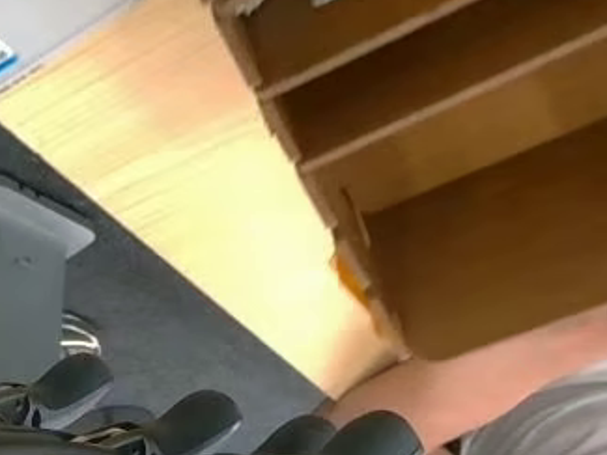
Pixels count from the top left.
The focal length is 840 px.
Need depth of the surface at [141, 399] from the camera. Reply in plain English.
The surface at [141, 399] is at a depth of 2.391 meters.
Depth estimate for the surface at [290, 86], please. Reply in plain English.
The camera depth at the surface at [290, 86] is 0.232 meters.
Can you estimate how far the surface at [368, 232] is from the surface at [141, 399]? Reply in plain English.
The actual distance between the surface at [141, 399] and the surface at [368, 232] is close to 2.198 meters.
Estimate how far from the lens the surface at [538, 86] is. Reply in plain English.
Measured from the camera, the surface at [538, 86] is 0.286 meters away.
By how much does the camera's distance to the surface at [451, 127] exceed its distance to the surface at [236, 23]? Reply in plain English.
The range offset of the surface at [451, 127] beyond the surface at [236, 23] is 0.061 meters.
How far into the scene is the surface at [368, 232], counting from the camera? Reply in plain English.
In camera coordinates, the surface at [368, 232] has a depth of 0.310 meters.
